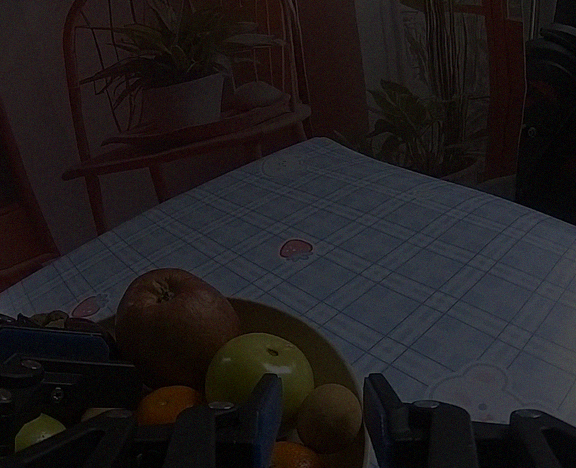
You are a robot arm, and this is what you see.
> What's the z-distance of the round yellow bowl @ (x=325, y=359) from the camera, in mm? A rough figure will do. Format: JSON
{"estimate_mm": 204}
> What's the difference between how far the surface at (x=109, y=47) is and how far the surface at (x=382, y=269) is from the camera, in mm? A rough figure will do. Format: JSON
{"estimate_mm": 419}
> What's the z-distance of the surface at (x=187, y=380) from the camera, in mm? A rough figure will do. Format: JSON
{"estimate_mm": 200}
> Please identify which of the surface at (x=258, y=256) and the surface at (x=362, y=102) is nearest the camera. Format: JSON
{"estimate": "surface at (x=258, y=256)"}
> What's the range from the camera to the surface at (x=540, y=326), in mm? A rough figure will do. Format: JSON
{"estimate_mm": 231}
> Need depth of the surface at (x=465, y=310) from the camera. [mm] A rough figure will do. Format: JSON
{"estimate_mm": 255}
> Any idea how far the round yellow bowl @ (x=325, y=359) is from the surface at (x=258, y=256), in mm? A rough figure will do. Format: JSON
{"estimate_mm": 146}
